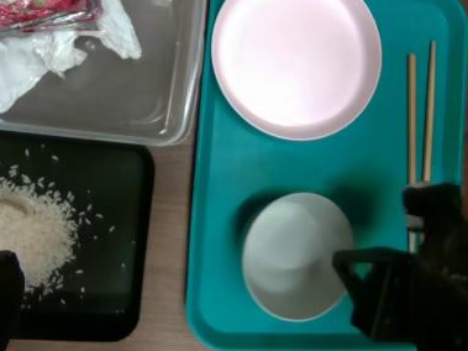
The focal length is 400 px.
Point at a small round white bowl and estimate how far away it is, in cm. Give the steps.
Pixel: (295, 255)
Endpoints: (298, 193), (298, 320)
Span in the image = 320 - 193 = 127 px
Real span: about 12.6 cm
Depth = focal length * real span / span in the image = 400 * 12.6 / 127 = 39.7 cm
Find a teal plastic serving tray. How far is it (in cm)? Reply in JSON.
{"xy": [227, 157], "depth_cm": 42.8}
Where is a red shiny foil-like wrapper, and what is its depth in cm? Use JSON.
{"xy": [24, 5], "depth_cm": 35.9}
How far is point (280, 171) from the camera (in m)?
0.437
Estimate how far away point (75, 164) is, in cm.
40.3
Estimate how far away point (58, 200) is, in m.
0.399
